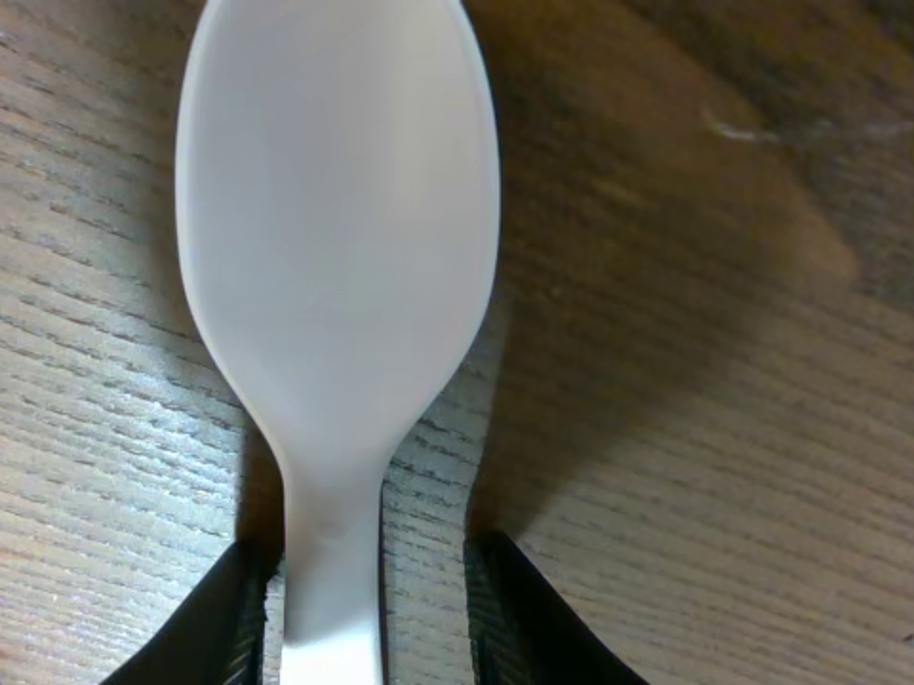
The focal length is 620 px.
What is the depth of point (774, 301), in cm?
7.5
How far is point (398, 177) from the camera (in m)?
0.062
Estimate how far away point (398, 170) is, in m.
0.062
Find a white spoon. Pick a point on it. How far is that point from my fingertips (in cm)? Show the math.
Where the fingertips would meet: at (382, 562), depth ~ 9.5 cm
White spoon: at (337, 210), depth ~ 6.4 cm
Ahead = object depth - fingertip depth = 6.4 - 9.5 = -3.1 cm
Right of the fingertips ~ -0.4 cm
Down from the fingertips ~ -4.7 cm
Straight-line distance = sqrt(ahead**2 + right**2 + down**2) = sqrt((-3.1)**2 + (-0.4)**2 + (-4.7)**2) = 5.6 cm
